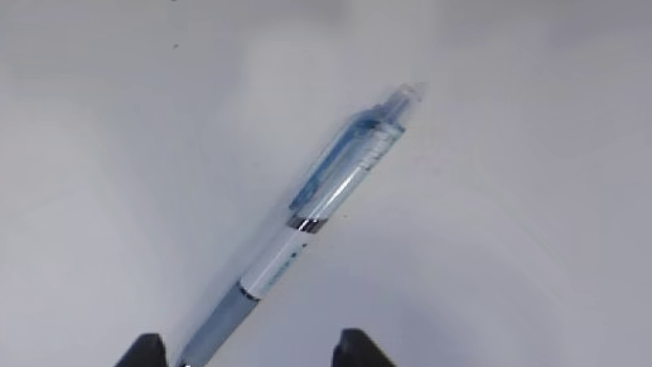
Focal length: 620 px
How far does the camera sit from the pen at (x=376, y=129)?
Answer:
I'd estimate 0.221 metres.
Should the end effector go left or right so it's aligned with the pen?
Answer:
For the pen, it's right.
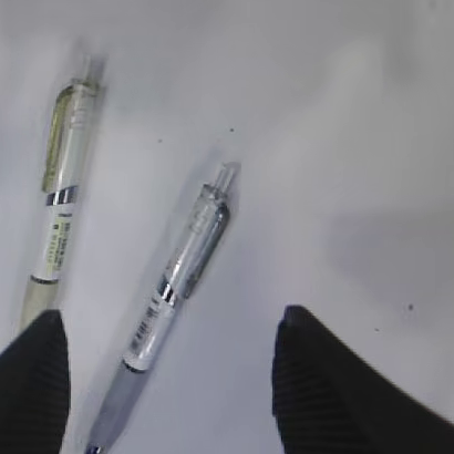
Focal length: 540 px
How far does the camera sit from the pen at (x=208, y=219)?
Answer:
I'd estimate 0.219 metres.
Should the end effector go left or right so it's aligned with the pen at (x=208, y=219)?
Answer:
For the pen at (x=208, y=219), it's right.
